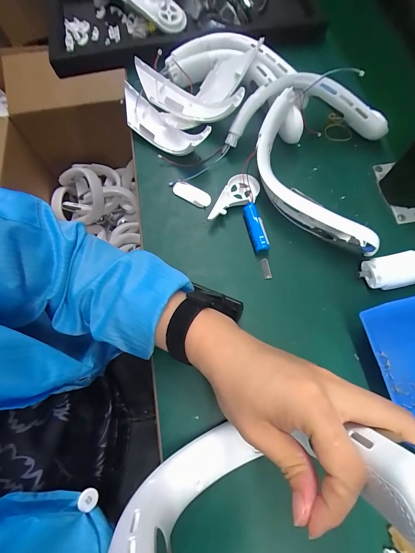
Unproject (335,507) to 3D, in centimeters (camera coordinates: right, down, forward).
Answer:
(7.1, 12.9, 15.7)

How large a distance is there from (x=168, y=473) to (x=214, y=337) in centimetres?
13.4

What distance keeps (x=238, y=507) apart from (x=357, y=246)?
1.053ft

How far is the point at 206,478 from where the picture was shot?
0.27 m

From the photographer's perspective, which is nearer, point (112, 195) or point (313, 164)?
point (313, 164)

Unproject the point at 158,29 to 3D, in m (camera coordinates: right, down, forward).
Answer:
(-0.093, -0.474, 0.539)

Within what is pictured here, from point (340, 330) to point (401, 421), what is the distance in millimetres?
180

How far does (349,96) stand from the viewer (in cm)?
41.9

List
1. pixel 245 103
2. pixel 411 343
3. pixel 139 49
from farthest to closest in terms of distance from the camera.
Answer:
pixel 139 49
pixel 245 103
pixel 411 343

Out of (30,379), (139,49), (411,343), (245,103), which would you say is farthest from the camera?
(139,49)

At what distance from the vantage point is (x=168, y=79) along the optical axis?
483 mm

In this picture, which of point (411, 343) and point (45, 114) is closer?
point (411, 343)

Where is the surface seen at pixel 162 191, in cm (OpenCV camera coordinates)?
(-6.7, -12.7, 42.0)

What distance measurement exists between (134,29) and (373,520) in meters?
0.84

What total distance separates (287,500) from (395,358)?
0.20 metres

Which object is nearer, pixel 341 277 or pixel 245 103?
pixel 341 277

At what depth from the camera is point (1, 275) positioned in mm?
251

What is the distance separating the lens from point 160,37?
535mm

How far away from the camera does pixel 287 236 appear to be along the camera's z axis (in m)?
0.40

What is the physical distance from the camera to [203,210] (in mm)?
409

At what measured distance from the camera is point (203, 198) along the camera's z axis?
1.365 feet

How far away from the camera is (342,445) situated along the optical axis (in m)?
0.16

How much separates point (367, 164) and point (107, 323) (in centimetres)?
46.0
